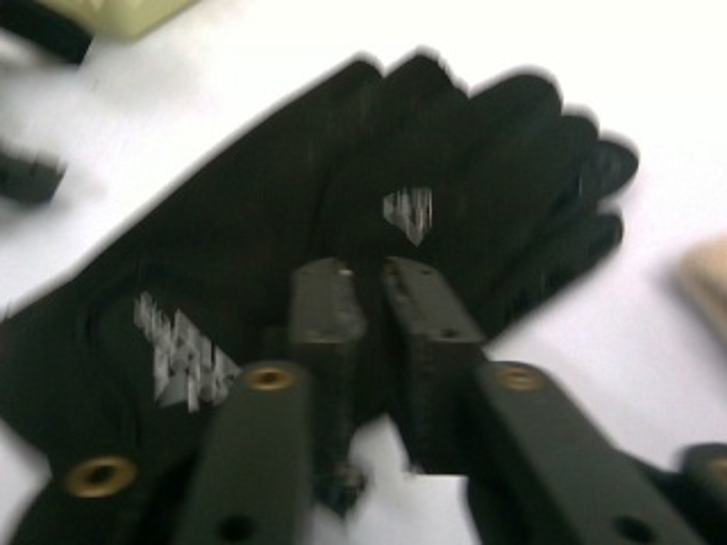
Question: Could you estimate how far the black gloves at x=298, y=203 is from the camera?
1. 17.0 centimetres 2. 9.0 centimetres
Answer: 1.

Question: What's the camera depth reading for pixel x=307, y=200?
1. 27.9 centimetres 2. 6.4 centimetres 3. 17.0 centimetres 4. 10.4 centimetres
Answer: 3.

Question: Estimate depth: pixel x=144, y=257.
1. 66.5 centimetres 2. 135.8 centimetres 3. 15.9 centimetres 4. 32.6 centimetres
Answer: 3.

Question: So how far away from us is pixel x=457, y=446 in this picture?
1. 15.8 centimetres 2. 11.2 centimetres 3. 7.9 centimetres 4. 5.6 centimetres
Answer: 3.

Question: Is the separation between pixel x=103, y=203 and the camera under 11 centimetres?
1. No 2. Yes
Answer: 1.

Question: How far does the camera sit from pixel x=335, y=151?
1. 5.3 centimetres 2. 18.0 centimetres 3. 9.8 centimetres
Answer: 2.

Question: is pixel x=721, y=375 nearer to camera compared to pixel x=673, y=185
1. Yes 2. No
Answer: 1.

